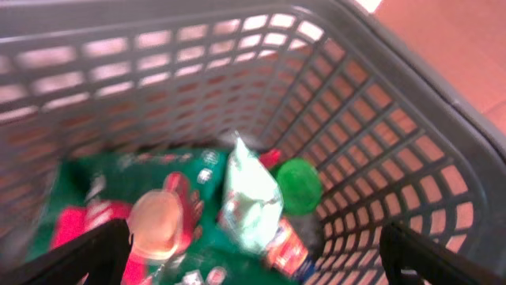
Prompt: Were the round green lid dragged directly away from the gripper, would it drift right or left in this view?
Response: right

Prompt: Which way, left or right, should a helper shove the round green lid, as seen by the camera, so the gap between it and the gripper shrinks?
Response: left

